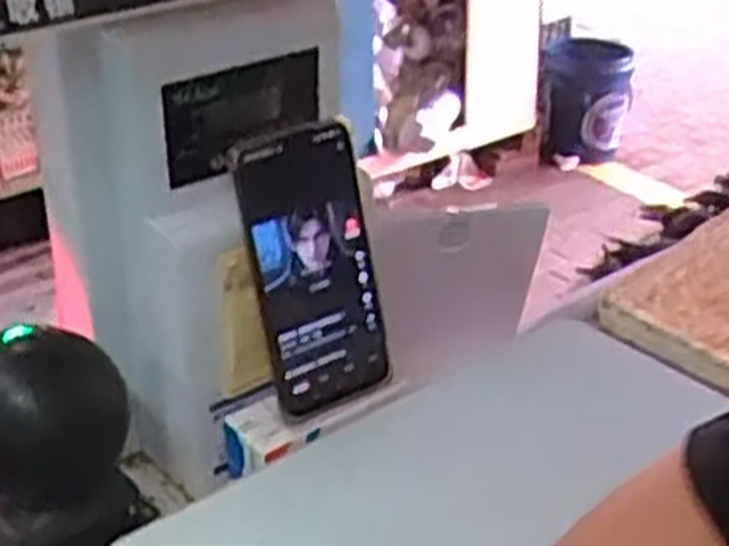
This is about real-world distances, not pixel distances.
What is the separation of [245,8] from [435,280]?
25.9 cm

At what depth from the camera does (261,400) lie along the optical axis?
0.645 metres

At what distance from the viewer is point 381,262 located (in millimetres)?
723

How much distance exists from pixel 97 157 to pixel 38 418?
14.0cm

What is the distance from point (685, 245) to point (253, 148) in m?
0.638

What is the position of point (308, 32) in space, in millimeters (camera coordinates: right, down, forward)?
(-31, -135, 616)

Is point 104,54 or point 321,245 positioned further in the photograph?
point 321,245

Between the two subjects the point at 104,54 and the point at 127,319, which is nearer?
the point at 104,54

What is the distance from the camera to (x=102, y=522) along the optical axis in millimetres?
600

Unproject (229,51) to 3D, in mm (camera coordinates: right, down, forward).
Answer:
(-73, -119, 590)

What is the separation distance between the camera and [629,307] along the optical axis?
1066 millimetres

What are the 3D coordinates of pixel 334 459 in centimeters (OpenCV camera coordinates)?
(-1.6, 10.1, 59.0)

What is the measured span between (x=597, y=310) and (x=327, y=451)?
20.84 inches

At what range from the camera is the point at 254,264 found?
1.967ft

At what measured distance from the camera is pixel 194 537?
0.557 metres

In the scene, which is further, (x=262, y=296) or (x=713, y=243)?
(x=713, y=243)

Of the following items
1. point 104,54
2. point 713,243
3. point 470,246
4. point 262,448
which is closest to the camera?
point 104,54

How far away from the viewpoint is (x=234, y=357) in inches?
25.02

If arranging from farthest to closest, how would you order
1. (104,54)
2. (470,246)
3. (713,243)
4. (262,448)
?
(713,243), (470,246), (262,448), (104,54)

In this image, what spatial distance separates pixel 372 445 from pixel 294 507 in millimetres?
54

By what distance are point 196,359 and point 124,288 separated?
6.5cm

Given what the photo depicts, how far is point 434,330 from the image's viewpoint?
0.810 m

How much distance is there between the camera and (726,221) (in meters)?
1.134
